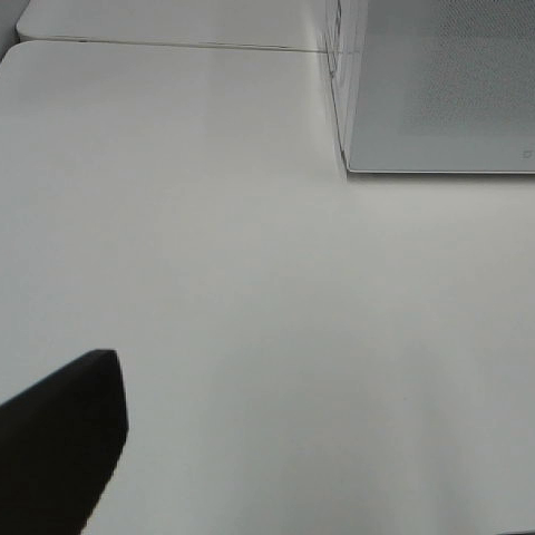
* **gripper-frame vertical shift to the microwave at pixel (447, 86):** up by 3.2 cm
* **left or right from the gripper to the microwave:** right
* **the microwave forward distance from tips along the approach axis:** 36.8 cm
